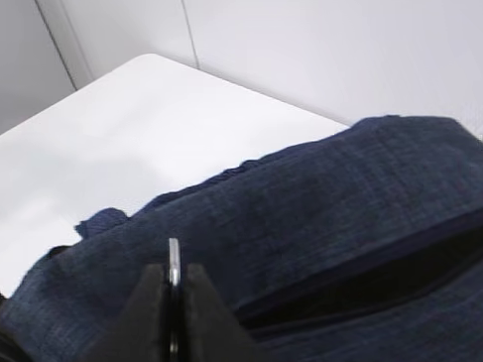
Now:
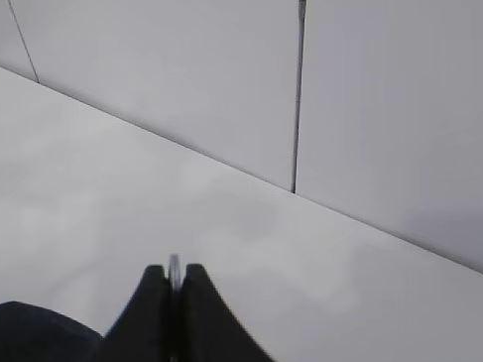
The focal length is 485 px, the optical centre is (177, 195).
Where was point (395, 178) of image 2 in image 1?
out of view
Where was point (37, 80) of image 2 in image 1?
[197, 67]
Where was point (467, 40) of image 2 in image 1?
out of view
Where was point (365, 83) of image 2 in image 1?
out of view
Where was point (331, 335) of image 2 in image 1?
out of view
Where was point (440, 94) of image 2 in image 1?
out of view
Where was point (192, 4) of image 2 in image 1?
out of view
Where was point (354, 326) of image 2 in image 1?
out of view
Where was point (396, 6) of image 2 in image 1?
out of view
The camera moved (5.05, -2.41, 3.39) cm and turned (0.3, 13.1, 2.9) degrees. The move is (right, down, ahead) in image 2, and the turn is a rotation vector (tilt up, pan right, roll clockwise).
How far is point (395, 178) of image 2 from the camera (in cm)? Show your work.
In image 1: out of view, so can't triangulate
Estimated depth: about 37.6 cm
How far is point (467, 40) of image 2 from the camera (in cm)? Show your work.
In image 1: out of view, so can't triangulate
Estimated depth: about 28.5 cm
